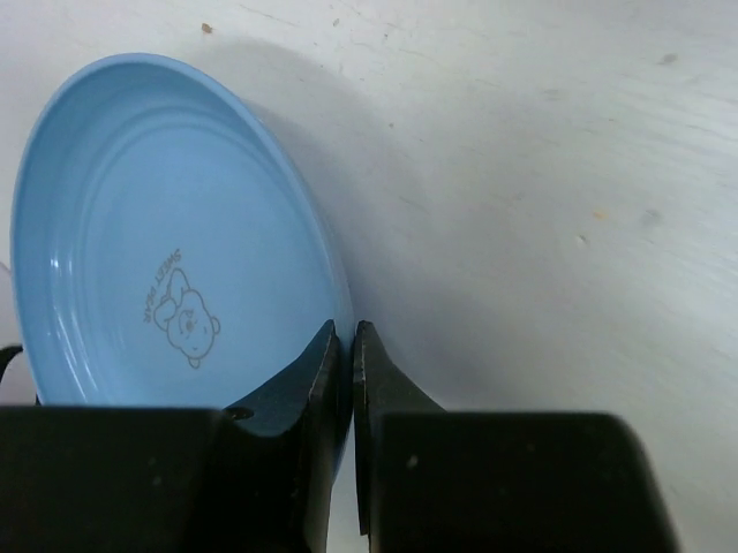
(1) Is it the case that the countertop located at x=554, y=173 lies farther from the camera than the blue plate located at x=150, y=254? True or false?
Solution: False.
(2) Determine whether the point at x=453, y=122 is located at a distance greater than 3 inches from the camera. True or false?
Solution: True.
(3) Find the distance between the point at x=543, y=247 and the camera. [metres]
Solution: It's roughly 0.153 metres from the lens.
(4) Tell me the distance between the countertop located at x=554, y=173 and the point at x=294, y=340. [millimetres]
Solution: Approximately 110 millimetres.
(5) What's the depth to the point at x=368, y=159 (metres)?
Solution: Around 0.180 metres.
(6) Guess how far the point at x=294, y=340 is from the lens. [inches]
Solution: Approximately 6.9 inches.
